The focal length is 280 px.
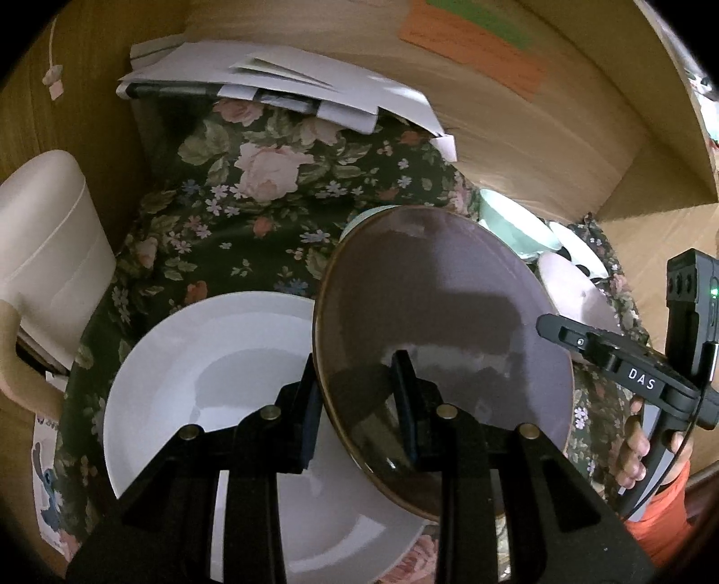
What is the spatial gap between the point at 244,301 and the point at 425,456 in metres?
0.147

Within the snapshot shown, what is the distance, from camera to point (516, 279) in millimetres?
194

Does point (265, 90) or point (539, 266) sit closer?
point (265, 90)

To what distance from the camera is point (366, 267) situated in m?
0.152

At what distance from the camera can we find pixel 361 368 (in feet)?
0.406

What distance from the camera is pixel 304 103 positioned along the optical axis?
143 millimetres

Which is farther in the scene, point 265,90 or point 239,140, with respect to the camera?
point 239,140

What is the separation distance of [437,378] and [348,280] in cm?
7.5

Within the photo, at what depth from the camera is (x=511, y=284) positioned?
0.193 metres

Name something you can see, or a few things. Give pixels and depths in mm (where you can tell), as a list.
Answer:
- dark brown plate (441, 314): 170 mm
- orange sleeve (647, 517)
- white plate (216, 360): 154 mm
- cream mug (50, 251)

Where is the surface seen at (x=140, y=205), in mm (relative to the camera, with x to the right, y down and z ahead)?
(-177, -67, 163)

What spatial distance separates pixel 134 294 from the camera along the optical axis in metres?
0.138

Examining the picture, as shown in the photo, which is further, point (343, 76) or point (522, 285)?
point (522, 285)

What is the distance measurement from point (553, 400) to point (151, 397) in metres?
0.265

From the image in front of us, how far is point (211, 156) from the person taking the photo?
0.166 metres

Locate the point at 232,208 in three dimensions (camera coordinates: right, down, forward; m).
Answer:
(-0.104, -0.066, 0.202)

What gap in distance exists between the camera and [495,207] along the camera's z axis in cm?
37.9

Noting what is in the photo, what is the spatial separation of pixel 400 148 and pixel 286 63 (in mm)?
123
